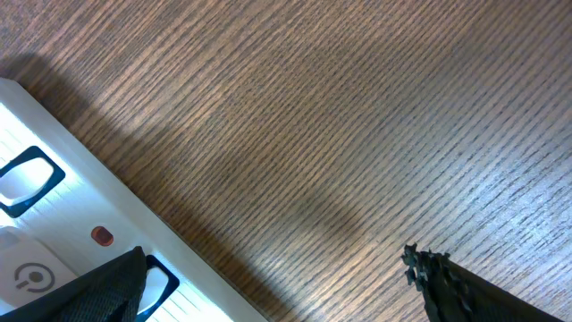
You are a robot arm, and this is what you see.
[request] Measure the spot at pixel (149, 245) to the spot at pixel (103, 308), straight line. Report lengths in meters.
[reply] 0.028 meters
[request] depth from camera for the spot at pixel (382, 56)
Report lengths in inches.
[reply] 4.4 inches
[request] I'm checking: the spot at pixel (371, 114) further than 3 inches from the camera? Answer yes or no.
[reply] yes
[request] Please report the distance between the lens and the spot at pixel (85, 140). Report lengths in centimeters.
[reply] 11.6 centimeters
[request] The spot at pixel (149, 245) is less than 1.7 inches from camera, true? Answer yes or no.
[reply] no
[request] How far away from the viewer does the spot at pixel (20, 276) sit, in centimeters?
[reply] 7.3 centimeters
